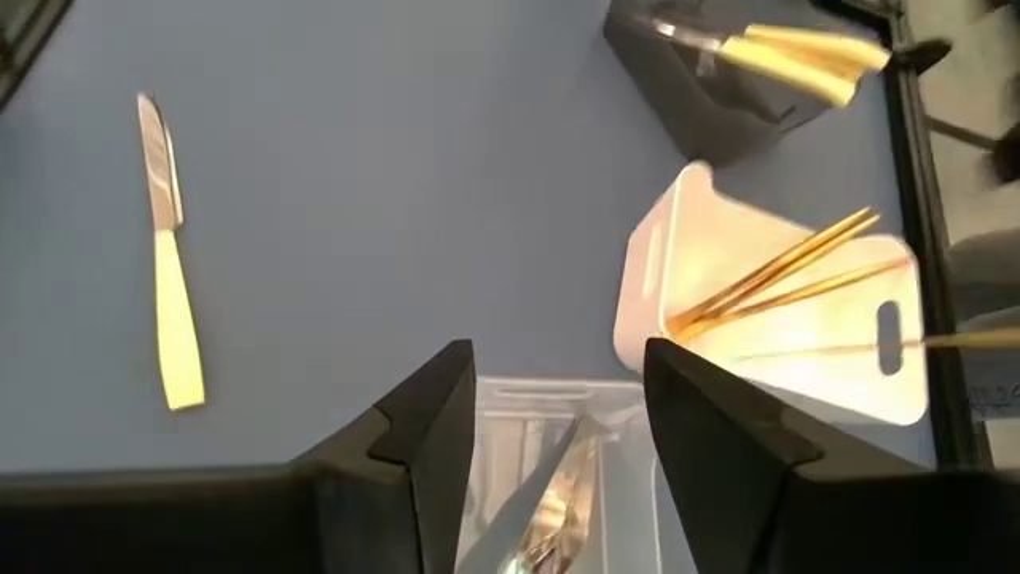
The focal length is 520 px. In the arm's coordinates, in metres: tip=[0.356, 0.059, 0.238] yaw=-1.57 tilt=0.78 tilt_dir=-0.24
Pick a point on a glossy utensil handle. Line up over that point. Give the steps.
Glossy utensil handle: at (176, 327)
Going straight down, the gripper lands at: (438, 459)
Error right in the image ≈ -0.158 m
Error up in the image ≈ 0.068 m
Image right, in the arm's axes = (cos(yaw), sin(yaw)) = (cos(-1.57), sin(-1.57)) = (0.001, -1.000)
Image up, in the arm's axes = (-sin(yaw), cos(yaw)) = (1.000, 0.001)
Move = error right × image right + error up × image up = -0.158 × (0.001, -1.000) + 0.068 × (1.000, 0.001) = (0.068, 0.158) m
Goal = tip + move = (0.356, 0.059) + (0.068, 0.158) = (0.424, 0.217) m
Length of the move = √(0.068² + 0.158²) = 0.172 m
Lined up before moving (within 0.02 m)? 0.172 ≥ 0.02, so no
